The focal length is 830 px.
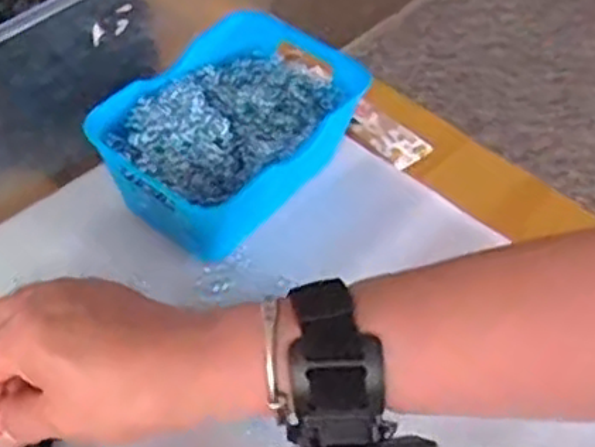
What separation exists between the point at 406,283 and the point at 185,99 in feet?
0.653

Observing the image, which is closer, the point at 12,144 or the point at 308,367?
the point at 308,367

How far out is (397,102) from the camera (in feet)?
1.927

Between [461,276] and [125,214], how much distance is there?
0.720 ft

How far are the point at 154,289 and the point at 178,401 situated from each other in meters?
0.144

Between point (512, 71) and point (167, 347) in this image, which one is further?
point (512, 71)

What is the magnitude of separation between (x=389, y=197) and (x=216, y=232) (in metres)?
0.116

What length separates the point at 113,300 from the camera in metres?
0.352

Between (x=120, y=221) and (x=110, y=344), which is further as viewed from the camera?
(x=120, y=221)

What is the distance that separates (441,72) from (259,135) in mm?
949

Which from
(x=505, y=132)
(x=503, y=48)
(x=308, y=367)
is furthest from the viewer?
(x=503, y=48)

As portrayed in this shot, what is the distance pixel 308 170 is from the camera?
46.9 centimetres

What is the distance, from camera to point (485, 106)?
1338mm

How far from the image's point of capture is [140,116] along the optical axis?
0.471 m

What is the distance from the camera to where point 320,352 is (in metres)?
0.327

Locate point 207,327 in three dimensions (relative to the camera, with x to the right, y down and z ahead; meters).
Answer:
(-0.037, 0.042, 0.336)

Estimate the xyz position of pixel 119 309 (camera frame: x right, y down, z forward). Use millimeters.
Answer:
(-75, 36, 347)

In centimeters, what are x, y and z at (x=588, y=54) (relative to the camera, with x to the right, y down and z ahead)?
(47.8, -27.9, 141.8)

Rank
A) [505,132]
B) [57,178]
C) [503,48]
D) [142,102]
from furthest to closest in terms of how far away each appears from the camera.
[503,48] > [505,132] > [57,178] > [142,102]

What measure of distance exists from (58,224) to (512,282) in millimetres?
268

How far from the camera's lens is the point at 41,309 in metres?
0.345

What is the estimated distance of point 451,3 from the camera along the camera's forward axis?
1503mm

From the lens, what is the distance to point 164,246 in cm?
47.9
